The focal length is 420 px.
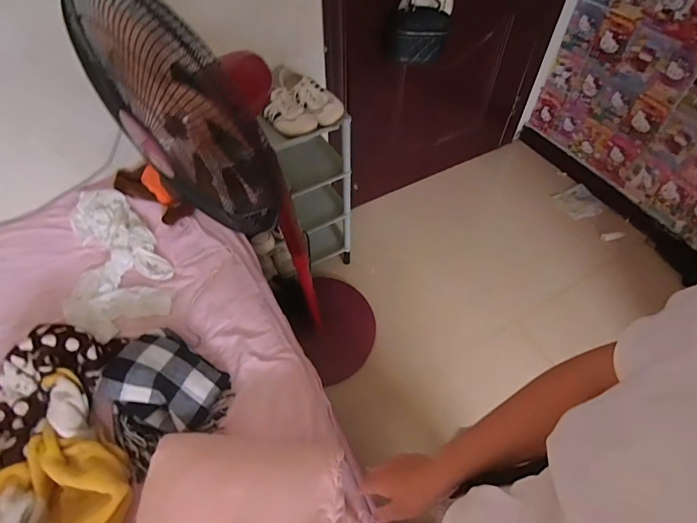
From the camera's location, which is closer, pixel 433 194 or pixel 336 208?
pixel 336 208

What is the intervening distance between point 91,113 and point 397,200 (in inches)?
50.38

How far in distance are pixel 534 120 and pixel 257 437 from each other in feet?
6.666

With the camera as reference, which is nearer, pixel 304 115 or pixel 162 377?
pixel 162 377

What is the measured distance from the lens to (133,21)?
0.546 m

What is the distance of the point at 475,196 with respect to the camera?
2.046 meters

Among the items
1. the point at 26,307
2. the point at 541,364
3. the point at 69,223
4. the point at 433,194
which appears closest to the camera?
the point at 26,307

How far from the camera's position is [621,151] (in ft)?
5.685

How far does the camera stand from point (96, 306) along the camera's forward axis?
1034 millimetres

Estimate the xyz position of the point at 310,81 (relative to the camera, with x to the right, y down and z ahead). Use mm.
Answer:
(-112, -531, 1225)

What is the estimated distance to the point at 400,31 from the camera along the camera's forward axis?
1.328 meters

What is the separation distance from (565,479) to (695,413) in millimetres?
103

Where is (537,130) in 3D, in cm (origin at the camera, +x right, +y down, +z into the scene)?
(97.2, -67.4, 212.9)

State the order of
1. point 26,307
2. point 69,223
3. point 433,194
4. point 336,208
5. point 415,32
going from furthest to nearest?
point 433,194, point 336,208, point 415,32, point 69,223, point 26,307

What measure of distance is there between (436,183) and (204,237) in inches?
50.45

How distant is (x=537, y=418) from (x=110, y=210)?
1.185 m

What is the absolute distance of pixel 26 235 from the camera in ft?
3.826

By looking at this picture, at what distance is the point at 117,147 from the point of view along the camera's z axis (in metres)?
1.221

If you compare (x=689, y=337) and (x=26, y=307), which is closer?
(x=689, y=337)

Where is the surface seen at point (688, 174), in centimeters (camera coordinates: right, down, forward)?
(130.8, -33.5, 159.8)

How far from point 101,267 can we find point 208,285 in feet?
0.968

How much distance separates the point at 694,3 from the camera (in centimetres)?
133.0

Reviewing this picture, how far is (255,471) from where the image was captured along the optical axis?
0.741 m
